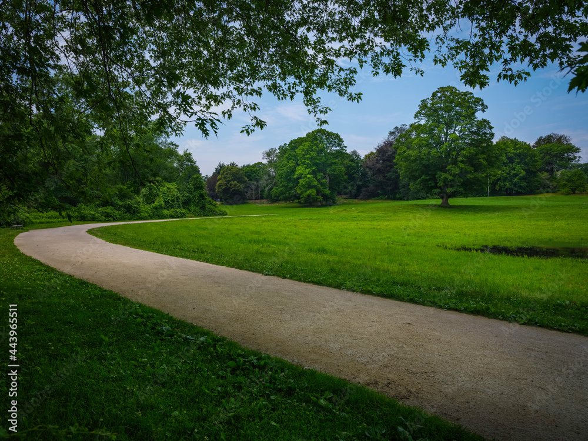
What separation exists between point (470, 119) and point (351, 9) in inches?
1338

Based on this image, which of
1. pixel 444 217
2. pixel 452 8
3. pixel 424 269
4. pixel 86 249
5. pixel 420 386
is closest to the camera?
pixel 420 386

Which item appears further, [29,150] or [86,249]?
[86,249]

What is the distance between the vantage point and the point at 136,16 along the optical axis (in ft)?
19.6

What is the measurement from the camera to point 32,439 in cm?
258

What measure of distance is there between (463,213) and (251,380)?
34.2m

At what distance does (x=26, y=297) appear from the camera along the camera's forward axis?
6.04 metres

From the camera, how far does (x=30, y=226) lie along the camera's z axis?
21266mm

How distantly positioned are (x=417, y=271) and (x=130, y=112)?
8.35 metres

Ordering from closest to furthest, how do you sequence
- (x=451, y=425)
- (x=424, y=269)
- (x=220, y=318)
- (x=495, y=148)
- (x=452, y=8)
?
(x=451, y=425), (x=220, y=318), (x=452, y=8), (x=424, y=269), (x=495, y=148)

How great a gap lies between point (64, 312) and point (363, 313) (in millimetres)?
5030

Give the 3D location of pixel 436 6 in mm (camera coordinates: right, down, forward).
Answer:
(3057, -4582, 7008)

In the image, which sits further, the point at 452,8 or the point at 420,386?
the point at 452,8

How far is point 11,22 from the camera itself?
6.04 meters

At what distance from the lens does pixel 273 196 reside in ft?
190

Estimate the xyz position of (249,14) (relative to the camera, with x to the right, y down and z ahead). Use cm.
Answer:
(-98, -447, 709)

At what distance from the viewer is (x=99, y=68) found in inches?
272

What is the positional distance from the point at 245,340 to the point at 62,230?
19.1 metres

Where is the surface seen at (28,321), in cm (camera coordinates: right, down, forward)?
(-387, 148, 476)

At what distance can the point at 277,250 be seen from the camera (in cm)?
1317

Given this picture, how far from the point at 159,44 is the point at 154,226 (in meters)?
16.0

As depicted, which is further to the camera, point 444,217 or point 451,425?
point 444,217

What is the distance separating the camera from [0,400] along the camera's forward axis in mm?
2990
